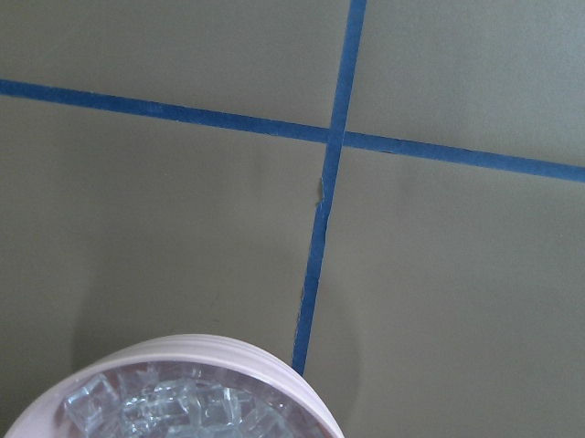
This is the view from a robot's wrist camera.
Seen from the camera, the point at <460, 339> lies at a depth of 30.5 cm.
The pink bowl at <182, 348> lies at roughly 21.4 cm from the camera.
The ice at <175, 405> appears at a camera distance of 24.8 cm.
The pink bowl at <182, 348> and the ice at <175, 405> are 5.7 cm apart.
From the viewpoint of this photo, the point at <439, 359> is 30.7 cm away.
